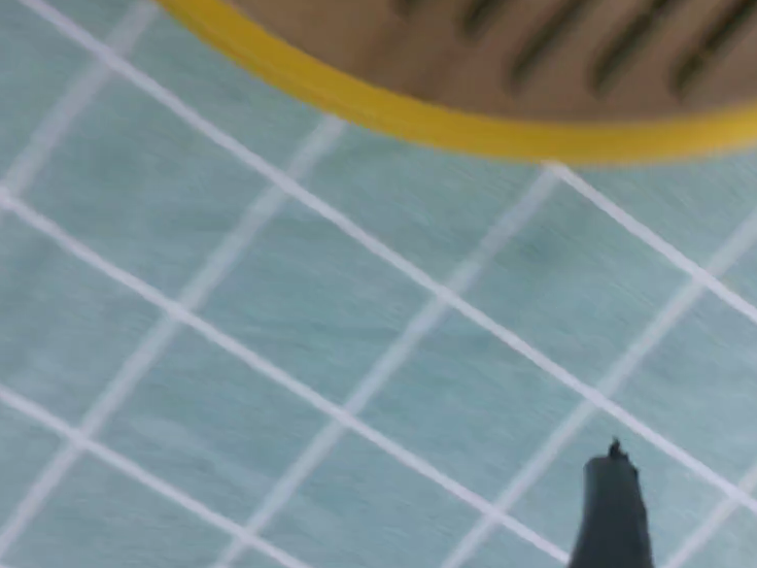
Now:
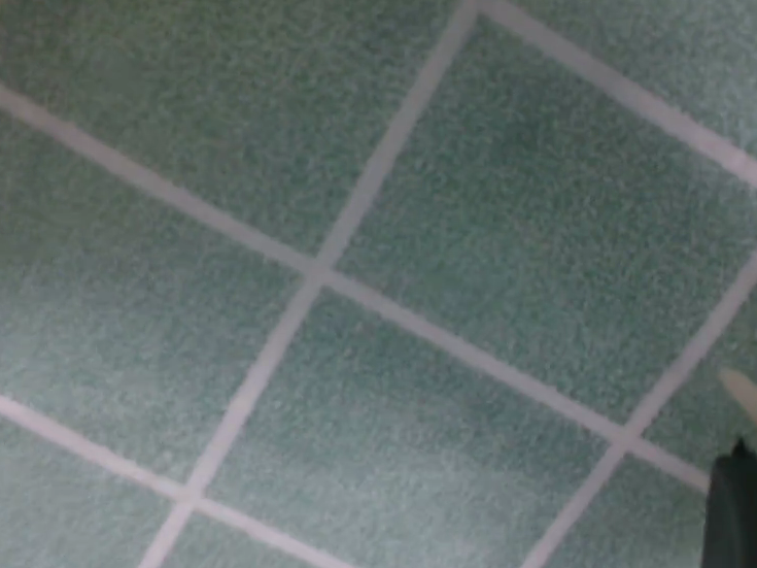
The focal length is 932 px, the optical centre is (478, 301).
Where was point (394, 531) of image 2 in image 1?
[707, 427]
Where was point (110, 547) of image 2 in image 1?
[546, 426]
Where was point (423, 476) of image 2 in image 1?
[730, 395]
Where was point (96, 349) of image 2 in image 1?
[570, 310]
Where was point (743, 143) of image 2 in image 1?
out of view
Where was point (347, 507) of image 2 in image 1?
[684, 411]
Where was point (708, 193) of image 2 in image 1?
out of view
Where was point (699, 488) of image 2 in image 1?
out of view
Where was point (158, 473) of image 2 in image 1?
[584, 383]
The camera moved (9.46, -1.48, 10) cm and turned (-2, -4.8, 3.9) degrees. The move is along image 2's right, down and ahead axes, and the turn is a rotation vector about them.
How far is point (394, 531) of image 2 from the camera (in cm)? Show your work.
Same point in image 1: (707, 427)
Lens distortion: small
Without the rotation = (707, 427) rotated by (2, 4.8, -3.9) degrees = (798, 378)
Parallax in x = 798 − 394 = 404 px
Pixels from centre = 798 − 478 = 320 px
Depth = (focal length × move right − pixels from centre × move ahead) ÷ parallax = (932 × 9.46 − 320 × 10) ÷ 404 = (8816.72 − 3200) ÷ 404 = 5616.72 ÷ 404 = 13.9 cm
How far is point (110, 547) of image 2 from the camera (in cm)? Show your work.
Same point in image 1: (546, 426)
Lens distortion: small
Without the rotation = (546, 426) rotated by (2, 4.8, -3.9) degrees = (632, 387)
Parallax in x = 632 − 110 = 522 px
Pixels from centre = 632 − 478 = 154 px
Depth = (focal length × move right − pixels from centre × move ahead) ÷ parallax = (932 × 9.46 − 154 × 10) ÷ 522 = (8816.72 − 1540) ÷ 522 = 7276.72 ÷ 522 = 13.9 cm
